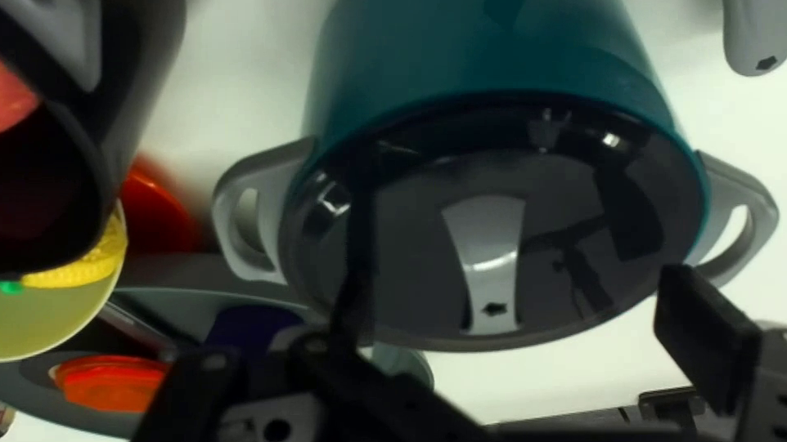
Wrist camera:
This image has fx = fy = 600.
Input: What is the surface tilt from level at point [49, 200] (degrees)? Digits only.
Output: 82
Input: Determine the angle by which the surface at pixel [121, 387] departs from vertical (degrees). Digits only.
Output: 86
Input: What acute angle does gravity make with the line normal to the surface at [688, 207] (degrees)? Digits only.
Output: 8
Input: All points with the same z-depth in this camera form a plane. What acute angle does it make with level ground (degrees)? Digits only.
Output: 51
